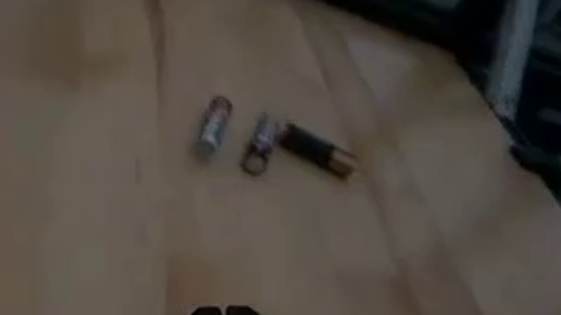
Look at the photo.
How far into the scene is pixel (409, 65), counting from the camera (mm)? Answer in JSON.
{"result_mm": 601}
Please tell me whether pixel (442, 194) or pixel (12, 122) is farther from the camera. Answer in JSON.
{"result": "pixel (442, 194)"}
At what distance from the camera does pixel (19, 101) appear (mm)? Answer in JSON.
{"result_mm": 299}
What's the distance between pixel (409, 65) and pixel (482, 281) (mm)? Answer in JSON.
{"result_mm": 272}
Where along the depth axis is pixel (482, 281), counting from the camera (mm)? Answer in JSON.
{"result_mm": 378}
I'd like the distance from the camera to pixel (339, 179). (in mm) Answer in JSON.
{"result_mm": 387}
